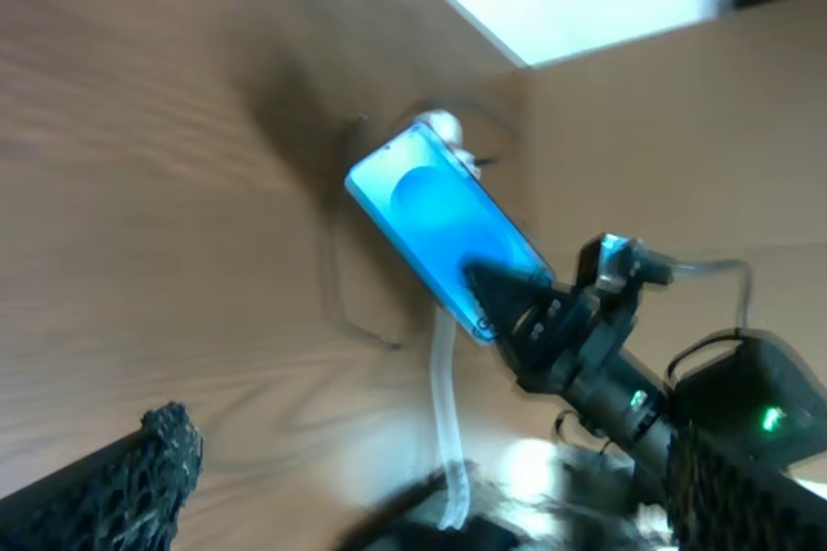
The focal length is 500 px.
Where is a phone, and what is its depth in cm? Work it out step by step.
Position in the image: (414, 185)
Opposite edges: (411, 263), (488, 198)
Size in the image = √((488 − 411)² + (263 − 198)²) = 101 px
Real size ≈ 7.2 cm
Depth = focal length × real size / size in the image = 500 × 7.2 / 101 = 35.6 cm
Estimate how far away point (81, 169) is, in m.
0.33
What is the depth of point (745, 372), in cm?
27.2
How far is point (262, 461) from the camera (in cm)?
45.4
